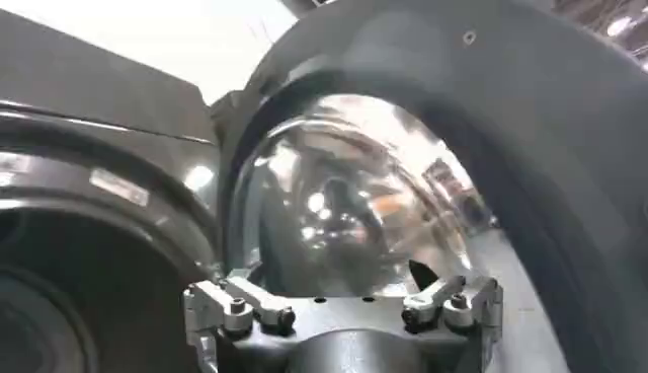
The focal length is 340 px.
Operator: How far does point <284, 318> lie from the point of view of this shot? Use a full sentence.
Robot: The estimated depth of point <284, 318> from the camera is 13.1 cm.
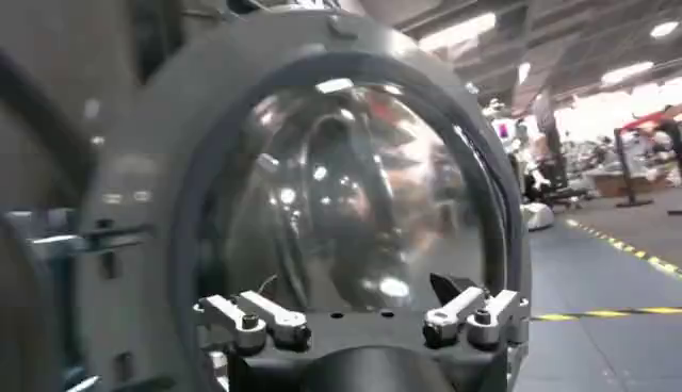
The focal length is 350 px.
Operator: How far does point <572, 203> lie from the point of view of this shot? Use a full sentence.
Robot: The estimated depth of point <572, 203> from the camera is 442.4 cm.
